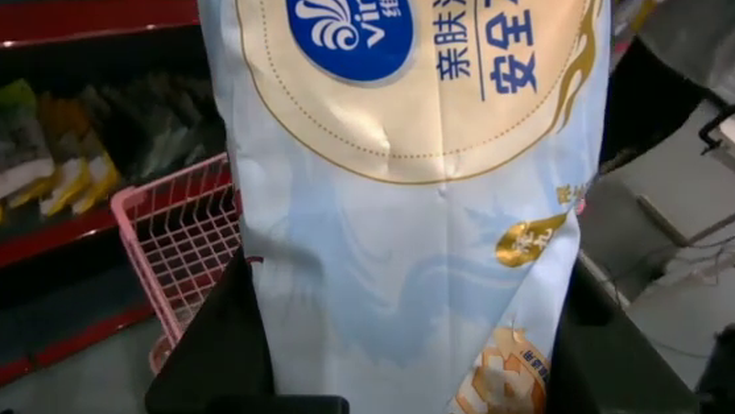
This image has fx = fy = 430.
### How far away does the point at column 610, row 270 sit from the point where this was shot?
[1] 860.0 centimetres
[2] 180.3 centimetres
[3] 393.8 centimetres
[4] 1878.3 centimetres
[2] 180.3 centimetres

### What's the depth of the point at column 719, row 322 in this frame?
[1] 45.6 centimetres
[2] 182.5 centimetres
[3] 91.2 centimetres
[2] 182.5 centimetres

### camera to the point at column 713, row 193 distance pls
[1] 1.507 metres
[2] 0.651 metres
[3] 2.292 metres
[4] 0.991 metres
[3] 2.292 metres

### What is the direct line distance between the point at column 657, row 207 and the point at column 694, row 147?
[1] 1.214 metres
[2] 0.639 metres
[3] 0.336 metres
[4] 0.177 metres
[2] 0.639 metres

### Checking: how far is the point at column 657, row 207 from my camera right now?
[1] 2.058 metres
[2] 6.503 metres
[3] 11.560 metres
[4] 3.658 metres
[1] 2.058 metres

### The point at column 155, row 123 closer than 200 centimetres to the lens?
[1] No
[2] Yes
[2] Yes

